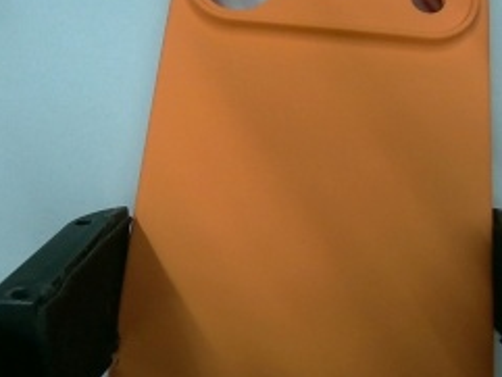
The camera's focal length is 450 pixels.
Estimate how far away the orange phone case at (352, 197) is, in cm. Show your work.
True size: about 6.4 cm
Endpoints: (138, 197), (490, 197)
Size in the image = 490 - 138 = 352 px
Distance from the camera = focal length * true size / size in the image = 450 * 6.4 / 352 = 8.2 cm
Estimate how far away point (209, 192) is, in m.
0.083
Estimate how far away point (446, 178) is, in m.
0.082
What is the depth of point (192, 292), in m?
0.080
